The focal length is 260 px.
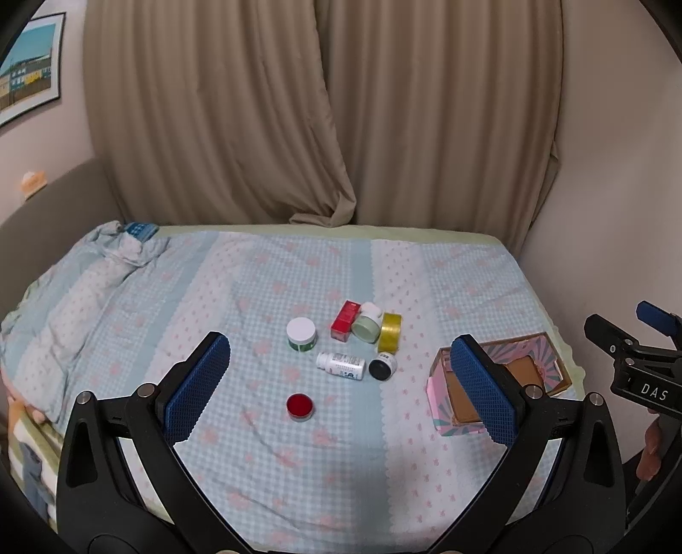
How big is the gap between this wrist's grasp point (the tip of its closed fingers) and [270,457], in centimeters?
44.8

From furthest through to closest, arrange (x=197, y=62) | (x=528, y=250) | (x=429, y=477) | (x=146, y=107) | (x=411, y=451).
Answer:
1. (x=528, y=250)
2. (x=146, y=107)
3. (x=197, y=62)
4. (x=411, y=451)
5. (x=429, y=477)

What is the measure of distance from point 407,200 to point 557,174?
67.1cm

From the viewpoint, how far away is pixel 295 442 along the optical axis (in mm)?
422

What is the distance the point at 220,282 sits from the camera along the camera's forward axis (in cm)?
77.6

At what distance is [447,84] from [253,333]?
1030mm

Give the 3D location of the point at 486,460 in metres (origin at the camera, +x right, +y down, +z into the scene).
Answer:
(0.295, 0.401, 0.357)

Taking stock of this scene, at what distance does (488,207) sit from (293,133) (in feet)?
2.865

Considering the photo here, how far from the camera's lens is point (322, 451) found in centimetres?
40.9

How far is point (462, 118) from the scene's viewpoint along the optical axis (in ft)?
2.642

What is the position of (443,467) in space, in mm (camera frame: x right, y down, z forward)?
(200, 399, 368)

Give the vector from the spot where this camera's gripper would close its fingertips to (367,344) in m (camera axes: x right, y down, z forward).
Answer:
(0.064, 0.164, 0.495)

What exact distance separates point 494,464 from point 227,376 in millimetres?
623

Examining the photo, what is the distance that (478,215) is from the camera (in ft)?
3.508

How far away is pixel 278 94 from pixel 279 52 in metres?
0.159

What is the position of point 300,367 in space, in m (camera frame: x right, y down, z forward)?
(-0.094, 0.240, 0.569)

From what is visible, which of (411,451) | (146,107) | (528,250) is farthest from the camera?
(528,250)

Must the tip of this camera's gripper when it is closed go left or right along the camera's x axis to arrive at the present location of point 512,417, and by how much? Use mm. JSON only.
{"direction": "right", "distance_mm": 54}

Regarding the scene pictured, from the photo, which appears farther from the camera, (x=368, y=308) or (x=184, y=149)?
(x=184, y=149)

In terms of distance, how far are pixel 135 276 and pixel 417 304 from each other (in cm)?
100.5

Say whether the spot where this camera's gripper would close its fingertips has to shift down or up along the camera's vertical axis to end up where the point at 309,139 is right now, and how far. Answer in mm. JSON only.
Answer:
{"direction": "up", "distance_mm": 475}

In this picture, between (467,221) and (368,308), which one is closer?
(368,308)

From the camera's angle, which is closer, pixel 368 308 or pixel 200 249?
pixel 368 308

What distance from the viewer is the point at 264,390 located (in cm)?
51.2

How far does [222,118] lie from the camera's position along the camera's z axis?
32.13 inches

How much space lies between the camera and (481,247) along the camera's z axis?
91.6 centimetres

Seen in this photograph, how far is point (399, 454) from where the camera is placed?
0.404 meters
